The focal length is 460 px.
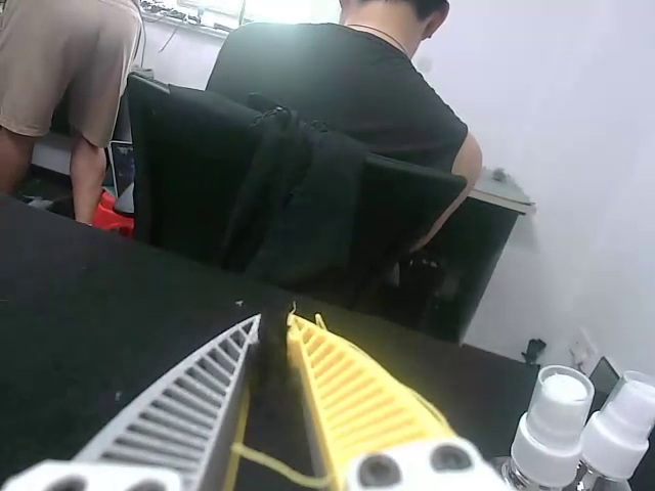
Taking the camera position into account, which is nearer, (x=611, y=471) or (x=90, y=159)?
(x=611, y=471)

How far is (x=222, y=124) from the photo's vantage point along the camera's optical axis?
0.57 meters

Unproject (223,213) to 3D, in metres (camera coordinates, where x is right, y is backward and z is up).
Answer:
(-0.125, -0.632, 0.033)

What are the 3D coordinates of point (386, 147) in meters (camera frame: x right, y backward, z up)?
(0.099, -0.651, 0.126)

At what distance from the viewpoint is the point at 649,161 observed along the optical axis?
1.42 meters

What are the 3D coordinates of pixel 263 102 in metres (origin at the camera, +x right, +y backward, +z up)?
(-0.071, -0.633, 0.184)

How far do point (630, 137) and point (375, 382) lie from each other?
5.875ft

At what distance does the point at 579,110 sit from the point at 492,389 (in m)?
1.54

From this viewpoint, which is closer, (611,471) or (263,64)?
(611,471)

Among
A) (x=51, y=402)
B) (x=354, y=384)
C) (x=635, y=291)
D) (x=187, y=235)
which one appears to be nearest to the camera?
(x=354, y=384)

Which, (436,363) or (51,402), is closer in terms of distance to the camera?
(51,402)

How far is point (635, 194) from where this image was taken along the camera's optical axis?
4.737 ft

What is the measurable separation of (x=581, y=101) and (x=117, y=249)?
1.68 m

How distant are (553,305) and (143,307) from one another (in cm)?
172.3

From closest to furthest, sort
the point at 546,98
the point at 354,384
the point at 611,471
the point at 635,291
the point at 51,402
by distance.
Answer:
the point at 354,384 < the point at 611,471 < the point at 51,402 < the point at 635,291 < the point at 546,98

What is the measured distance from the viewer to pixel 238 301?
461mm

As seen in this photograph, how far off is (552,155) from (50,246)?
1.71 m

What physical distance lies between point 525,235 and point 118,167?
1.47 metres

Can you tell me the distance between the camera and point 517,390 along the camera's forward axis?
1.443ft

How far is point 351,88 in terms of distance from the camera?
0.66 metres

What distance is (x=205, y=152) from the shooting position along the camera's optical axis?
1.961 feet

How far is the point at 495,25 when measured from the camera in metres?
1.74

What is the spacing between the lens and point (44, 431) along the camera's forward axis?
274mm
